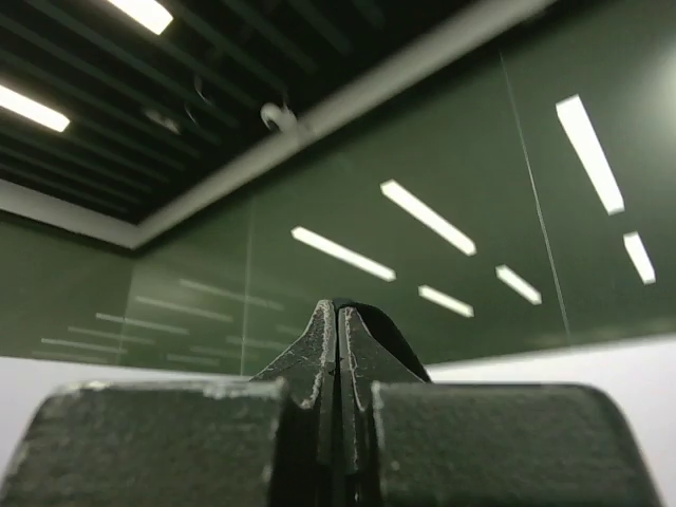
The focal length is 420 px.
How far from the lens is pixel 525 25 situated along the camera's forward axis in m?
1.49

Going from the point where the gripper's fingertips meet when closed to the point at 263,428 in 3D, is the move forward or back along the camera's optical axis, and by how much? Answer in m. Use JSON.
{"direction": "back", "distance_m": 0.116}

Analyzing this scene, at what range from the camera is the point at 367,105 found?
200.1 cm

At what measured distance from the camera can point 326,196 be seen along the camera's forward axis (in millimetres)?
1966

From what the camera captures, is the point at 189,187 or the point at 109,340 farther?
the point at 189,187

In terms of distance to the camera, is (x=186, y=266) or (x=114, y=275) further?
(x=114, y=275)

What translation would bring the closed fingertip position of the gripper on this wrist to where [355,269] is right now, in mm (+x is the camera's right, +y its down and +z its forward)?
(55, 28, 1526)

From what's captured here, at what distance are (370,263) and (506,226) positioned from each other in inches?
21.42

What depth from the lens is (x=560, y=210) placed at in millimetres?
1162

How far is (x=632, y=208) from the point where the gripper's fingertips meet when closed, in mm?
1162

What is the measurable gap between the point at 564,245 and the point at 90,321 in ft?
9.15

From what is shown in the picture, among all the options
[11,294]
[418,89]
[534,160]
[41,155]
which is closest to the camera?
[534,160]

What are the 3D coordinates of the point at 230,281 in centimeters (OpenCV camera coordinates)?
(-61.7, 13.0, 228.9)

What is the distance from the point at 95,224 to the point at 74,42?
4.506 ft

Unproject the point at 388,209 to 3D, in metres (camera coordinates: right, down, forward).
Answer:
(0.184, -0.194, 1.663)

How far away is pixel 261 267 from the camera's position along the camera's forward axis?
2.14 meters

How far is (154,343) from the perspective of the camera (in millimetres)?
2573

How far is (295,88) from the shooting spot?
7.907ft

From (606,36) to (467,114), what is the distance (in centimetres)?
47.2

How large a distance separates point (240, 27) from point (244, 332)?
1.58 metres

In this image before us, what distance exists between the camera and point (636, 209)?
1030 mm

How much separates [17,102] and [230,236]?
1.47 metres

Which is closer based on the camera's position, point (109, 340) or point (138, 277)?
point (109, 340)

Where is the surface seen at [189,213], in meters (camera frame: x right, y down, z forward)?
(-1.062, -0.307, 2.870)

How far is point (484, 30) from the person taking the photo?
65.17 inches

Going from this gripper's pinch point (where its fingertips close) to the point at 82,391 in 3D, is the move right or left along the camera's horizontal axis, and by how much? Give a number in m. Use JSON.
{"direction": "left", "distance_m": 0.020}

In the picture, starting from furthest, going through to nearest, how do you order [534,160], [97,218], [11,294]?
1. [97,218]
2. [11,294]
3. [534,160]
